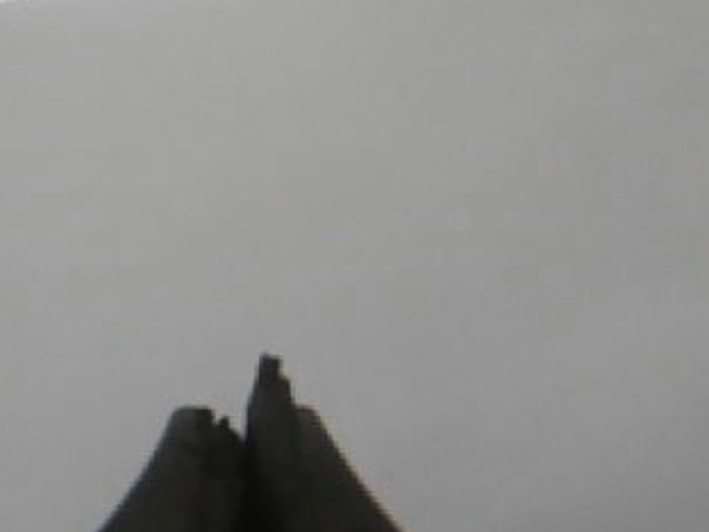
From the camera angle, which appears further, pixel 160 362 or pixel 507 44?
pixel 507 44

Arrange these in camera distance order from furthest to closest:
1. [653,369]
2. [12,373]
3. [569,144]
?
[653,369] → [569,144] → [12,373]

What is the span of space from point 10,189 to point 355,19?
122 mm

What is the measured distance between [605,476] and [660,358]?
0.156 ft

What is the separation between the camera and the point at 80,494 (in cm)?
35.0

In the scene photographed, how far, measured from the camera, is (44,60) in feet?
1.063

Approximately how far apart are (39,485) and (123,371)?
4.4 cm

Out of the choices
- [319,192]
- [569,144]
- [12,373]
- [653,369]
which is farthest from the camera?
[653,369]

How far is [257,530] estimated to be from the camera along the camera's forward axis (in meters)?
0.111

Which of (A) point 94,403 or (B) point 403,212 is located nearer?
(A) point 94,403

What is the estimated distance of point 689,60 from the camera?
15.92 inches

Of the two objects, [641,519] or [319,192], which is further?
[641,519]

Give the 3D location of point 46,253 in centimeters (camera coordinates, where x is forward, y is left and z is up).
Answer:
(33.4, 9.4, 0.4)

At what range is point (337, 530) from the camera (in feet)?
0.311

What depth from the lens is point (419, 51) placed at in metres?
0.367

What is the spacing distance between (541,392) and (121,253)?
160 millimetres

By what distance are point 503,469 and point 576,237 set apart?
86mm

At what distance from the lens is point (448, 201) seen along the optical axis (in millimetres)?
380

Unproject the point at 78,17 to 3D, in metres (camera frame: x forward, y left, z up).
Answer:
(0.325, 0.082, 0.074)

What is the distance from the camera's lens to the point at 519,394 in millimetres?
403

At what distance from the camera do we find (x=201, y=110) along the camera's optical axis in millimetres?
344

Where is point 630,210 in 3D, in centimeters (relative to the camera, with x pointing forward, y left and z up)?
(40.6, -9.7, 2.0)
